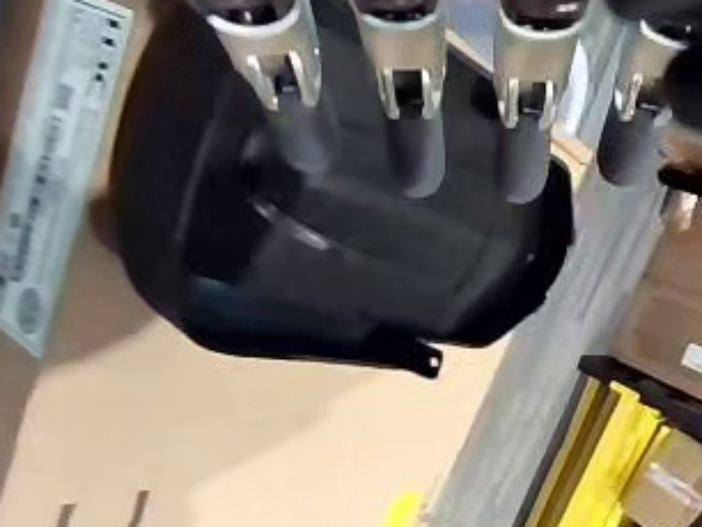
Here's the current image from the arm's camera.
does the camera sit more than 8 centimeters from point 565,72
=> Yes.
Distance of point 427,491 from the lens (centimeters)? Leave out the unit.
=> 55.0
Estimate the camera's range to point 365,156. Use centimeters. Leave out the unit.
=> 33.6
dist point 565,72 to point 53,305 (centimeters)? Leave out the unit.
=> 22.1
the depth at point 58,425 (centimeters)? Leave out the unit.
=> 30.2
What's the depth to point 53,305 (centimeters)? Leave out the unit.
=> 29.4
